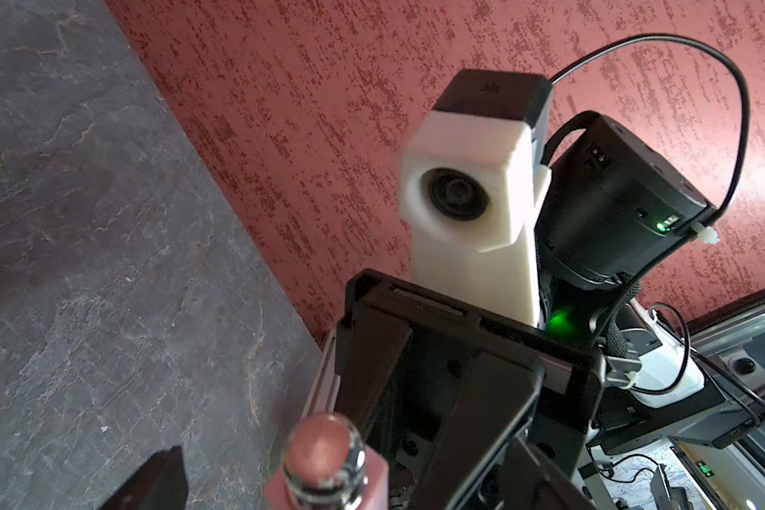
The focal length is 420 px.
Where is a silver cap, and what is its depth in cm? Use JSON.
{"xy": [326, 447], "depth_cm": 8.1}
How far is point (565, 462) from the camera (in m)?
0.152
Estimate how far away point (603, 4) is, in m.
0.595
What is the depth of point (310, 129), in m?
0.702
